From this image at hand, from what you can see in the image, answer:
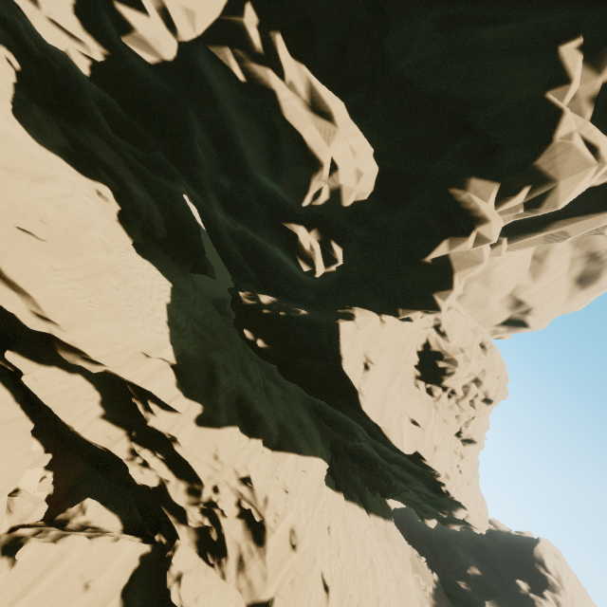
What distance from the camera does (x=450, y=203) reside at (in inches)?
500

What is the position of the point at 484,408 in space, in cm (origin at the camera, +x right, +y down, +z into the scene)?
(1111, 644, 1866)

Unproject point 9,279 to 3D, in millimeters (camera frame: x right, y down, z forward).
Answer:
(-8665, -712, 8930)

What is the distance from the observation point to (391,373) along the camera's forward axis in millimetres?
14719

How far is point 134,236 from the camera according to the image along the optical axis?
14555 millimetres

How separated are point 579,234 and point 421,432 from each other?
14.0 meters

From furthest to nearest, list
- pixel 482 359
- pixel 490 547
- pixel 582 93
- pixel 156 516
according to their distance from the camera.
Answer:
pixel 490 547 > pixel 482 359 > pixel 156 516 > pixel 582 93

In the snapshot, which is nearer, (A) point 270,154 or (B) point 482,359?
(A) point 270,154

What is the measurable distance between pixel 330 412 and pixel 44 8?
920 inches

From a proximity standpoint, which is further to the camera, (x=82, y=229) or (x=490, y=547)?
(x=490, y=547)

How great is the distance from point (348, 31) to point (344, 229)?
702 cm

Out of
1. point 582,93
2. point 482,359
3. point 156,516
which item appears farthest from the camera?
point 482,359

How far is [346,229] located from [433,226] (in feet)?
12.4

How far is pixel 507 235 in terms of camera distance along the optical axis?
1722cm

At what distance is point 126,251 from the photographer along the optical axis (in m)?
14.0

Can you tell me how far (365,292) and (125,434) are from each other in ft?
42.3

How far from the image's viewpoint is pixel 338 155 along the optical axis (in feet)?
33.2

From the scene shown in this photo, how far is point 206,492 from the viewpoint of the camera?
12398mm

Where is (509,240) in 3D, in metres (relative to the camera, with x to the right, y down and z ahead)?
(12.02, -3.68, 17.69)

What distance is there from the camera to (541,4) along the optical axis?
9.89 metres

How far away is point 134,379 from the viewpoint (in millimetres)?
10906

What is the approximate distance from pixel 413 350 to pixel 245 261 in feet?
37.1
